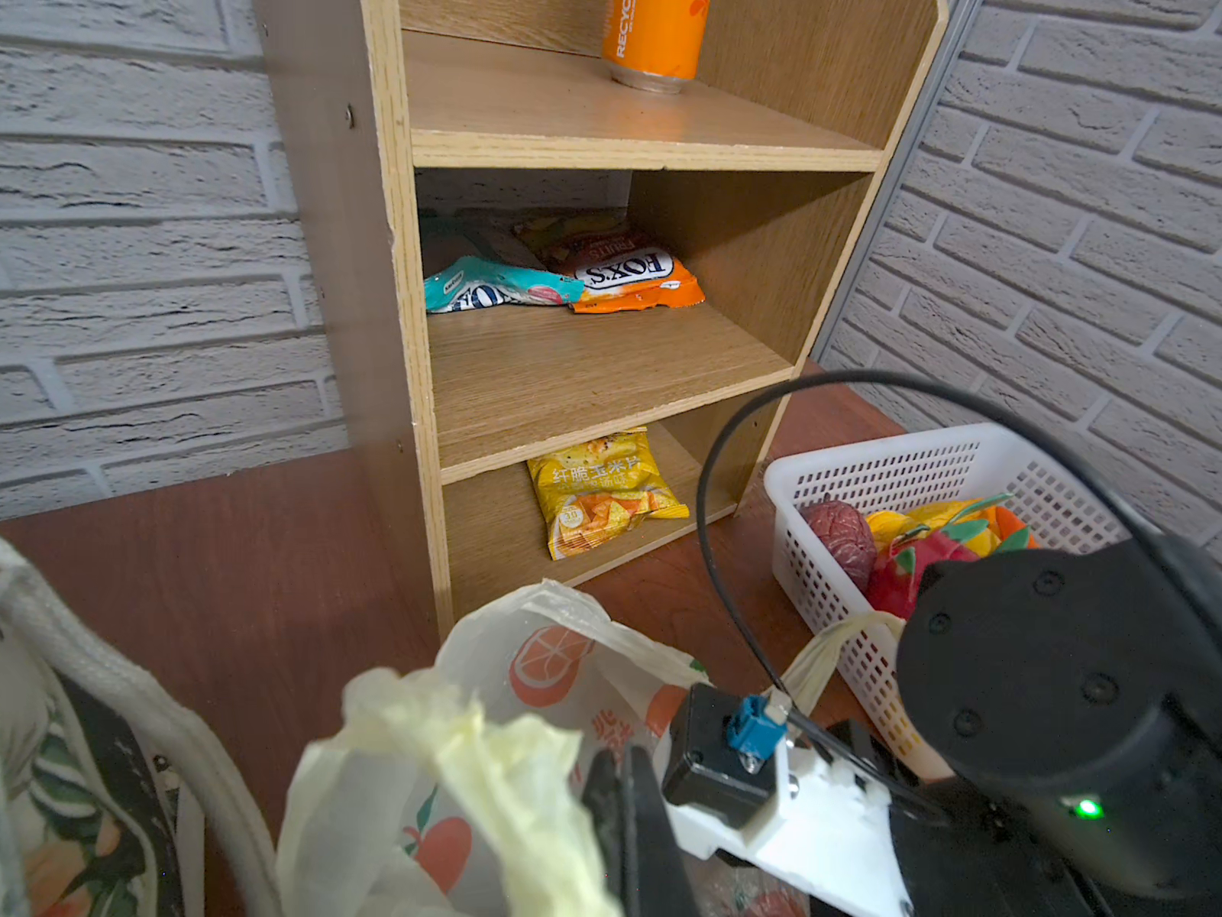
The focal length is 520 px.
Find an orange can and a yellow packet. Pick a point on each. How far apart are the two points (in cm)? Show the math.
Orange can: pixel (643, 65), depth ≈ 33.2 cm
Yellow packet: pixel (597, 482), depth ≈ 49.4 cm
Difference in the image plane ≈ 25.6 cm
Depth difference = 49.4 - 33.2 = 16.2 cm
Straight-line distance = √(difference in the image plane² + depth difference²) = √(25.6² + 16.2²) = 30.3 cm
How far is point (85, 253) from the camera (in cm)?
36.4
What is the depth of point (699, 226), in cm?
48.0
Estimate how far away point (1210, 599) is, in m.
0.106
